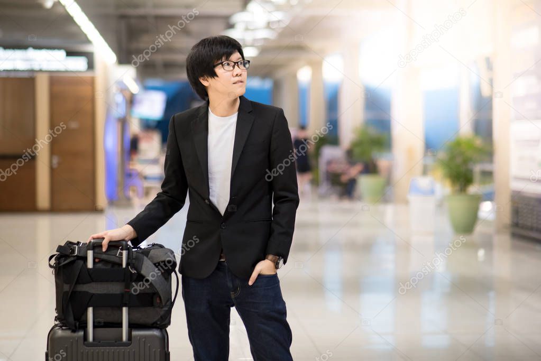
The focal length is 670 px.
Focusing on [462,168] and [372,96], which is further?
[372,96]

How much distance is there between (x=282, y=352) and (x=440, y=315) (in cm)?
291

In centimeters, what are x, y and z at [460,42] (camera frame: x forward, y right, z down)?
(1211, 347, -251)

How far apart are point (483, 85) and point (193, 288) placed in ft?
39.2

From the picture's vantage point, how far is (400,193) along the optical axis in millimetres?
15578

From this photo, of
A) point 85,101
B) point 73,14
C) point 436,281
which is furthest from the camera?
point 85,101

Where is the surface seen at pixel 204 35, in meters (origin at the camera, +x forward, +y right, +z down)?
(19.30, -1.92, -4.20)

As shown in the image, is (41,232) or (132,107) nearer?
(41,232)

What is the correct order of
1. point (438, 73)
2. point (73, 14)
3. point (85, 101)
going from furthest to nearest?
1. point (438, 73)
2. point (85, 101)
3. point (73, 14)

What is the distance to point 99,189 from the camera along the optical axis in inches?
545

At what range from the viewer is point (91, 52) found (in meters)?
13.5

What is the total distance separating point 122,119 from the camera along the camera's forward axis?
59.8 ft

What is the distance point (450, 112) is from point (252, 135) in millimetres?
15507

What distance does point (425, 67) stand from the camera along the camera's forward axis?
50.0 ft

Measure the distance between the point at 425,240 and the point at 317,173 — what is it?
13.3 m

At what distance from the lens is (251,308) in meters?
2.11

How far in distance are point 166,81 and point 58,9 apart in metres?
23.2

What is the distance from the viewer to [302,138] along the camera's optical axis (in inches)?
649

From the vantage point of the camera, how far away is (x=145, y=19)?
16.8 m

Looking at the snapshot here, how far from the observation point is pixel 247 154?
6.92ft

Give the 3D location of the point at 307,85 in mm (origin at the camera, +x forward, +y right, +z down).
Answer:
(29469, 1640, -4193)

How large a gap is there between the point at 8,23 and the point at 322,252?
8591 millimetres
